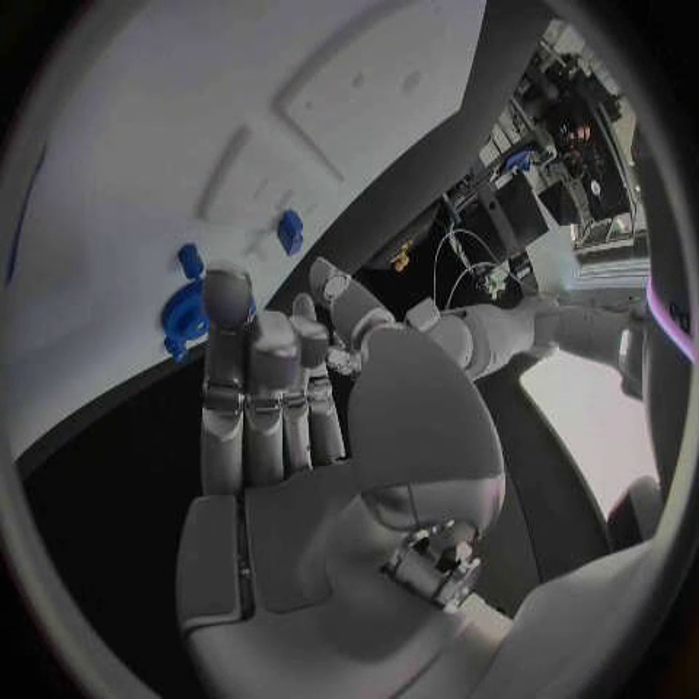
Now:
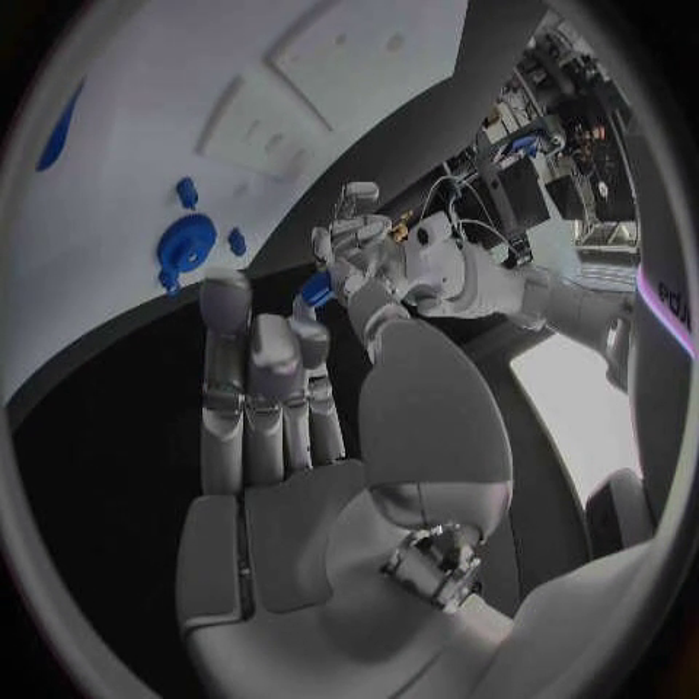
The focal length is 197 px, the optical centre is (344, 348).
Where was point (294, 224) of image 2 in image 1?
[303, 275]
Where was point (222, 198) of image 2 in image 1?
[228, 262]
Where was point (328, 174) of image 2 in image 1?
[337, 223]
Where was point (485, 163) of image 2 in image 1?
[481, 186]
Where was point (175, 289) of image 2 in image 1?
[182, 355]
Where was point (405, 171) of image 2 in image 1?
[409, 208]
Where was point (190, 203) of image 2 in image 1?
[194, 272]
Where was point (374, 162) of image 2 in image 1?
[381, 205]
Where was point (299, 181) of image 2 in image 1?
[308, 235]
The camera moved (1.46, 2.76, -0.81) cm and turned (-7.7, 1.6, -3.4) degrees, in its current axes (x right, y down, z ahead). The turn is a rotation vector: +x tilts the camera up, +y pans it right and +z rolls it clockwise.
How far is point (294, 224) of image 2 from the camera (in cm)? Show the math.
Match in image 1: (303, 275)
Lens distortion: too large to triangulate
Depth ~ 31.5 cm
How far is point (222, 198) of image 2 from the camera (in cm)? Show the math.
Match in image 1: (228, 262)
Lens distortion: too large to triangulate
Depth ~ 14.4 cm
